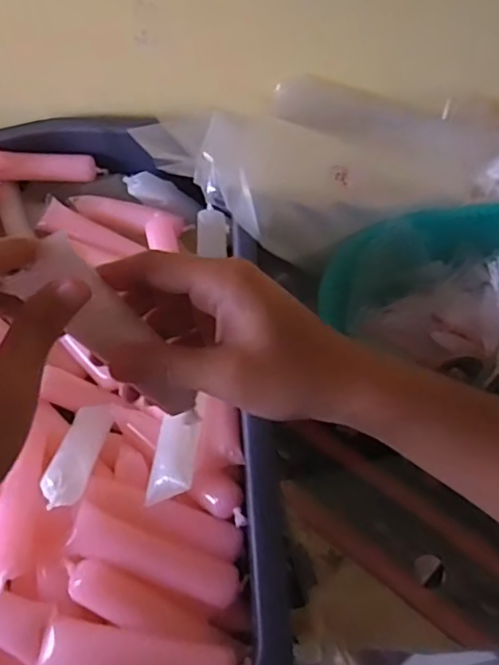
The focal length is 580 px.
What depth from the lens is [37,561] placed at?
35.8 centimetres

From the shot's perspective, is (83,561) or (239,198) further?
(239,198)

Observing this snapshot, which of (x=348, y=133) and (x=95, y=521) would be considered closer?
(x=95, y=521)

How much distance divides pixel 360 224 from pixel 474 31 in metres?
0.361

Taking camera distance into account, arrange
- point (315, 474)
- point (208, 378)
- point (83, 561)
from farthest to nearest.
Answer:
point (315, 474)
point (83, 561)
point (208, 378)

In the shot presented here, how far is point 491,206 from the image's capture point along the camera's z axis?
1.787 ft

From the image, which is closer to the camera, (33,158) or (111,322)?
(111,322)

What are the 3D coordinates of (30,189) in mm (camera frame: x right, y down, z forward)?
(-222, -145, 583)

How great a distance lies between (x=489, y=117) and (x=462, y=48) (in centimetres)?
21.3

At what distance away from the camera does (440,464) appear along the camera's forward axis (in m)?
0.304

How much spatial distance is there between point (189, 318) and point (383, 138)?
31.1cm

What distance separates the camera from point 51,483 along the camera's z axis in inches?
13.75

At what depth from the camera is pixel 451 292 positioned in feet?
1.821

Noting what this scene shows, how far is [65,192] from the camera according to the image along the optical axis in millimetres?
581

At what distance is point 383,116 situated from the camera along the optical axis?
52.3 cm

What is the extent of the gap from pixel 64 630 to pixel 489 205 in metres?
0.488

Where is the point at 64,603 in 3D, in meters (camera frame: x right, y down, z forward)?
(-0.108, 0.157, 0.336)

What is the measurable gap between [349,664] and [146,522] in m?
0.223

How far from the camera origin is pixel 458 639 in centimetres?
44.0

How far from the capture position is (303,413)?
0.268m

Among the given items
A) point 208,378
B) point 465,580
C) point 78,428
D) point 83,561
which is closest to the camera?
point 208,378

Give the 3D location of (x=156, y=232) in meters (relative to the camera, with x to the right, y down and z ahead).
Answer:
(-0.086, -0.092, 0.534)

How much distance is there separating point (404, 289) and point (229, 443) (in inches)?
10.73
